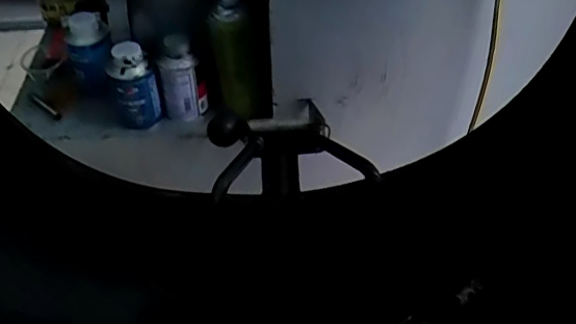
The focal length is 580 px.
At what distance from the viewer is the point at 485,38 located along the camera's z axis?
66.2 centimetres

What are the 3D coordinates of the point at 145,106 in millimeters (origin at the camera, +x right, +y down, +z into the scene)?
(-191, -74, 771)

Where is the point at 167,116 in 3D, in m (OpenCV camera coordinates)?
(-0.166, -0.062, 0.799)

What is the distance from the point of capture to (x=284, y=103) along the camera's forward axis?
29.45 inches

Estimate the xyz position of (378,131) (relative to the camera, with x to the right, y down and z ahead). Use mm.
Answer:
(132, -45, 842)

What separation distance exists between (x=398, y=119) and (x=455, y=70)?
0.418 ft

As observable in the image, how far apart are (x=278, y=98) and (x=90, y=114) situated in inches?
11.85

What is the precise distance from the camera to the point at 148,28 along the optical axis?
2.611 ft

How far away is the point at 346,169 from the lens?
0.566 metres

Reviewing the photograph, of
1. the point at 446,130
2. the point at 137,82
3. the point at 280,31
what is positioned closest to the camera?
the point at 280,31

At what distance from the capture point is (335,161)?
58.8 centimetres

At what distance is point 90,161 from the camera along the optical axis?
0.780m

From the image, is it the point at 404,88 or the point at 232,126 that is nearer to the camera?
the point at 232,126

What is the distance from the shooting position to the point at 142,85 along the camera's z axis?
747 millimetres

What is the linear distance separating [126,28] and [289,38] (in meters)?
0.246

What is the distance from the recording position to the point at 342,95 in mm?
753

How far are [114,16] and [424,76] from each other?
0.423m

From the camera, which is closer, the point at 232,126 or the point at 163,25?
the point at 232,126

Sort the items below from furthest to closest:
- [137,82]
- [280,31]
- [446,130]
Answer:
[446,130] > [137,82] > [280,31]

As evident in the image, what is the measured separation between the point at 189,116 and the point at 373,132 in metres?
0.261

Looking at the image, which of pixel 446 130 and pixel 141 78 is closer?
pixel 141 78

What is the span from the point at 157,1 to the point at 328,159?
338mm

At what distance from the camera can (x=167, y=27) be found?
774 mm
